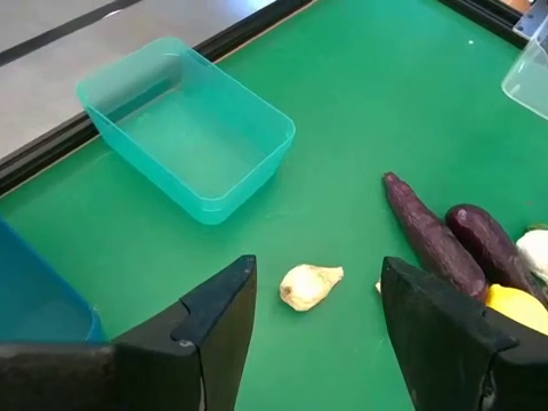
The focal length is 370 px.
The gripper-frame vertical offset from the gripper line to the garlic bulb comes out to 11.3 centimeters down.
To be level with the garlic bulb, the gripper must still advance 17.7 centimeters.
